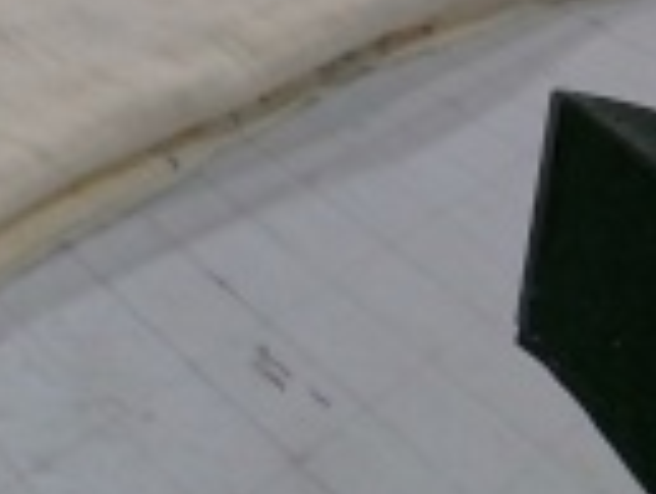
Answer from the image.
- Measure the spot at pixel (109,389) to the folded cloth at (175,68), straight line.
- Approximately 70 millimeters.
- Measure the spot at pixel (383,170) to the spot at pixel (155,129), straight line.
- Approximately 62 millimeters.
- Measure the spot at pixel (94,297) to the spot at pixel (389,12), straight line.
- Approximately 108 millimeters.
